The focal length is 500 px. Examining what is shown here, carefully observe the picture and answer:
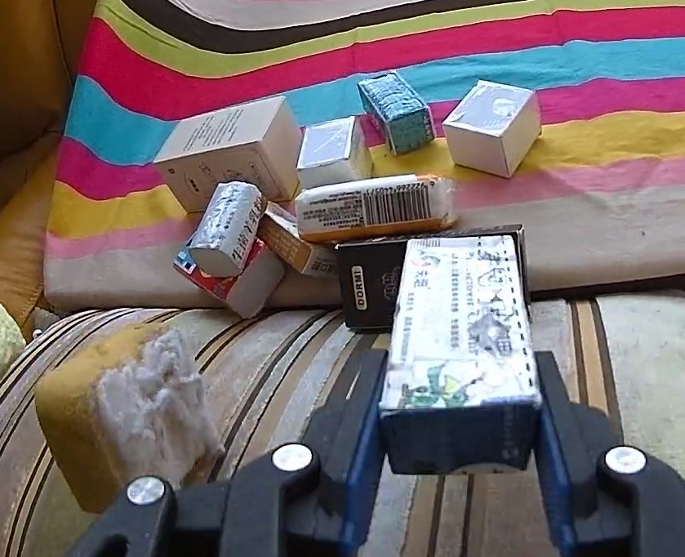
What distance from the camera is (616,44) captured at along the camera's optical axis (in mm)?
316

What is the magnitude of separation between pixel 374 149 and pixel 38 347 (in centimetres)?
26.5

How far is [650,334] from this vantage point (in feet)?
0.57

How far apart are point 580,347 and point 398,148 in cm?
18.1

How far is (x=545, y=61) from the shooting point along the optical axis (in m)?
0.33

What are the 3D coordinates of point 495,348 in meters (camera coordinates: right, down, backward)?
(0.032, 0.015, -0.102)

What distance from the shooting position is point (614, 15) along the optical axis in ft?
1.13

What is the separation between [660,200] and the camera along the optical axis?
0.22 metres

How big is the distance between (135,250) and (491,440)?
0.34 meters

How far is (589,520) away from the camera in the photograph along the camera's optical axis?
64 mm

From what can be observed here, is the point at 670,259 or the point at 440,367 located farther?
the point at 670,259

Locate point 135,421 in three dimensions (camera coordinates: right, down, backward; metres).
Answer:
(-0.067, 0.045, -0.146)

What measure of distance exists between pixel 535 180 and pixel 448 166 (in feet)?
0.19

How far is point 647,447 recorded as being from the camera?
12.9 centimetres

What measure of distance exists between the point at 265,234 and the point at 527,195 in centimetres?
14.5

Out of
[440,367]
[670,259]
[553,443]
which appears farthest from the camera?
[670,259]

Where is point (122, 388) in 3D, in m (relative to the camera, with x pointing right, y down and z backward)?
(-0.071, 0.035, -0.147)

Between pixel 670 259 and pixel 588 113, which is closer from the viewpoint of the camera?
pixel 670 259

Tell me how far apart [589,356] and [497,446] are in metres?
0.10

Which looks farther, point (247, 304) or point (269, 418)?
point (247, 304)

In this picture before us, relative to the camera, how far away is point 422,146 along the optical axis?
31.3 centimetres

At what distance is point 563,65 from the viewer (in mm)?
318

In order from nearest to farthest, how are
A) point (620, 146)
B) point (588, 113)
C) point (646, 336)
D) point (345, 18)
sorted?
point (646, 336)
point (620, 146)
point (588, 113)
point (345, 18)
